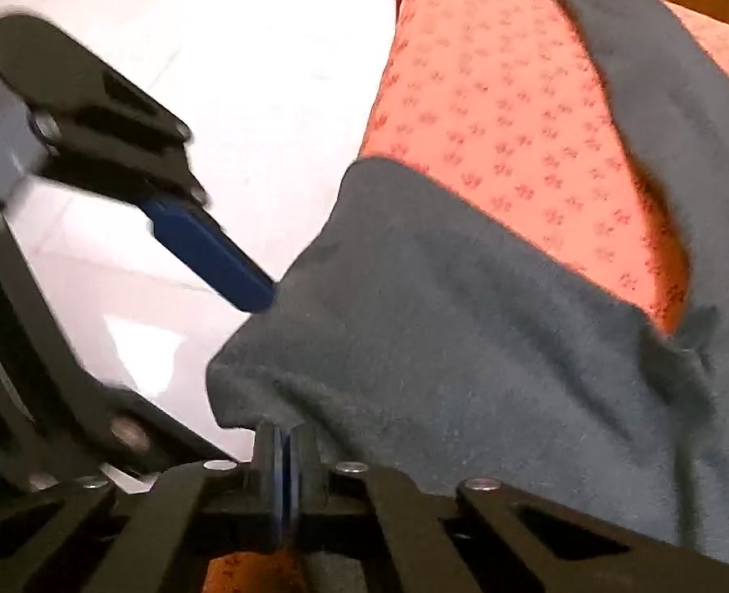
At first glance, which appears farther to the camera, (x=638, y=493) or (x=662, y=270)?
(x=662, y=270)

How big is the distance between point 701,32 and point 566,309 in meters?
0.429

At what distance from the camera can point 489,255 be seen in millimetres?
278

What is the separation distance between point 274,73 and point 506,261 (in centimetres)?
154.4

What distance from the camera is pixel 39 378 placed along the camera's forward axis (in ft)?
0.406

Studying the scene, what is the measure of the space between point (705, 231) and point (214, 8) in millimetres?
1979

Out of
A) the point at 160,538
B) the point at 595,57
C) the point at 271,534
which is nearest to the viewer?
the point at 160,538

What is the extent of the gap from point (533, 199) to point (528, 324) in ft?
0.294

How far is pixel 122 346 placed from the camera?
1119 mm

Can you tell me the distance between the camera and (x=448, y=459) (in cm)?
21.9

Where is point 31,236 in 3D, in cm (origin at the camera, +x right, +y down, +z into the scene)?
(-78.1, -14.3, 126.0)

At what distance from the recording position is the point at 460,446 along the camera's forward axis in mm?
222

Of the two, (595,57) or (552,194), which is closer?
(552,194)

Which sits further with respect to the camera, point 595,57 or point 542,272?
point 595,57

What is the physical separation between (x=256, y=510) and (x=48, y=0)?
8.316 ft

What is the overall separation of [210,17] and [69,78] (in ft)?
6.319

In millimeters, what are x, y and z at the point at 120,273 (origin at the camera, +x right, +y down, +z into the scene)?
(-522, -51, 1217)

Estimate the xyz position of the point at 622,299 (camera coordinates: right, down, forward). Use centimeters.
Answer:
(12.4, 0.2, 27.0)

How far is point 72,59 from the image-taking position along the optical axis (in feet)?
0.553

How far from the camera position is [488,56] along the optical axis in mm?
398

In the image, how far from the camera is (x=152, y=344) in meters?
1.128

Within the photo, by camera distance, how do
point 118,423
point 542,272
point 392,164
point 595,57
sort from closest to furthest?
point 118,423, point 542,272, point 392,164, point 595,57

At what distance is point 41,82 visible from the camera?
6.01 inches
